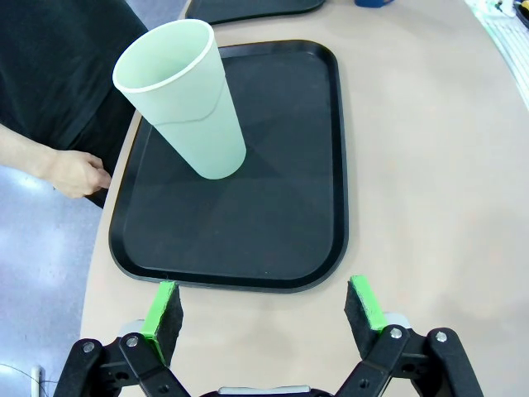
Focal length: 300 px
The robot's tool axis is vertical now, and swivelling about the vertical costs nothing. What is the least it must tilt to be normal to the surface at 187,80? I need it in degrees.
85
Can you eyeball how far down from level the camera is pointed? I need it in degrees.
65
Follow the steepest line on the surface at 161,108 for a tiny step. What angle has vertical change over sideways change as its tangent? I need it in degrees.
83
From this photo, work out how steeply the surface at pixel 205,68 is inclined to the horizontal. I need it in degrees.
87
